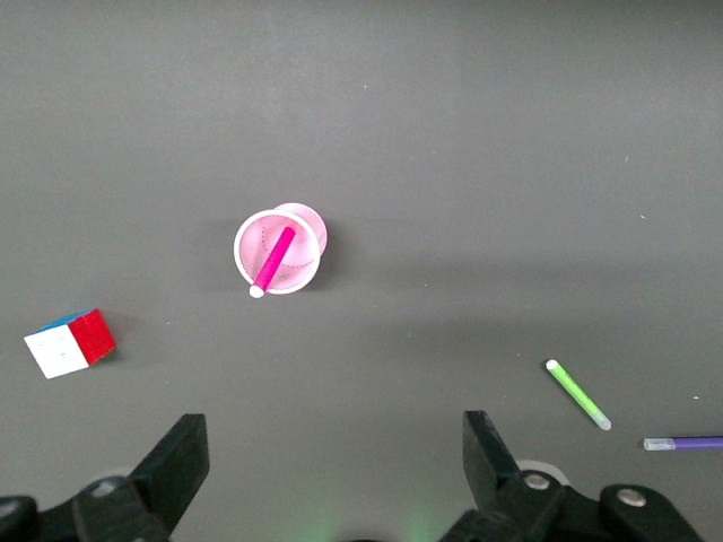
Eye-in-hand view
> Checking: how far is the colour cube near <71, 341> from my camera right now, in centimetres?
About 53.4 centimetres
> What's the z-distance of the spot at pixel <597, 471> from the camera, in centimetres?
About 62.6 centimetres
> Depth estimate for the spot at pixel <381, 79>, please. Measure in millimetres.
About 499 millimetres
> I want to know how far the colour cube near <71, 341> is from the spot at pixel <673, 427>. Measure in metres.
About 0.804 metres
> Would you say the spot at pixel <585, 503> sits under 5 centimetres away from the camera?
No
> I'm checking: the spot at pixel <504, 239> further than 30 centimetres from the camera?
Yes
